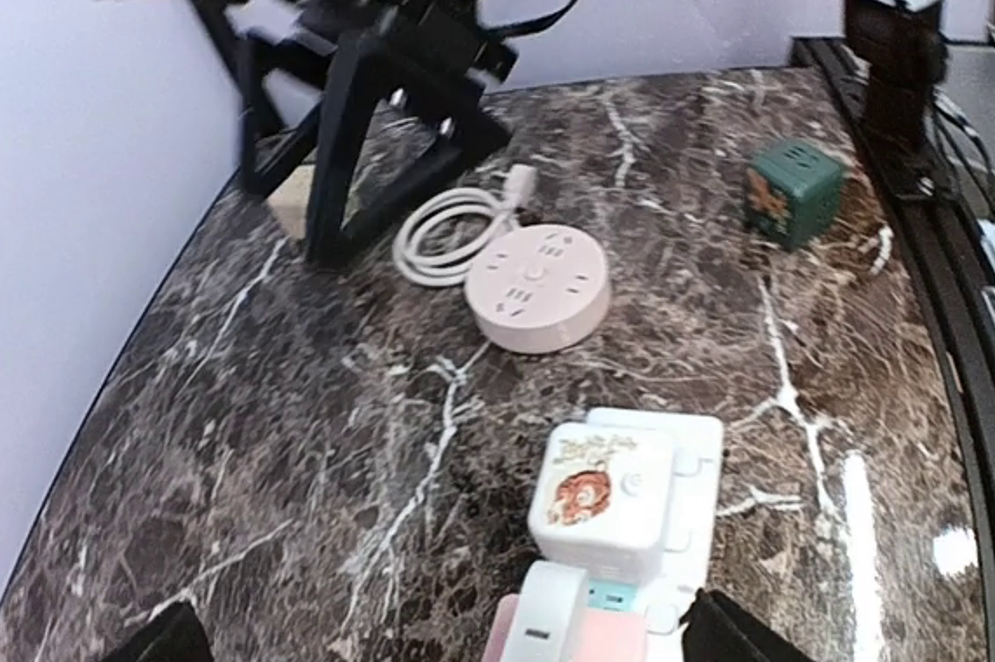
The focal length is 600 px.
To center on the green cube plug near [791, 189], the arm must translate right.
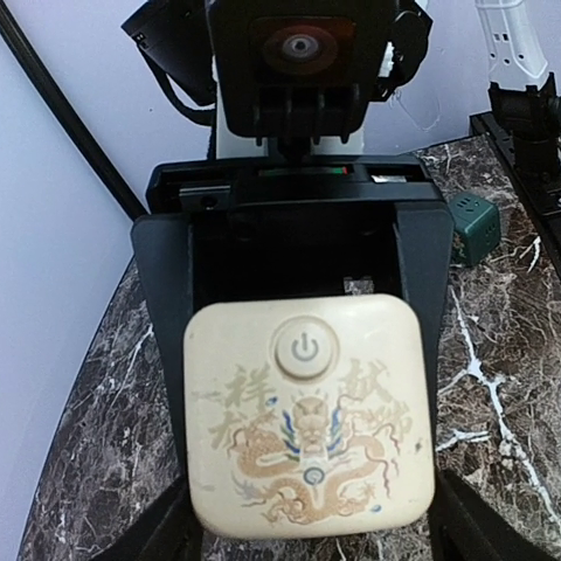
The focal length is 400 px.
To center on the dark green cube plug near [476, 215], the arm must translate right.
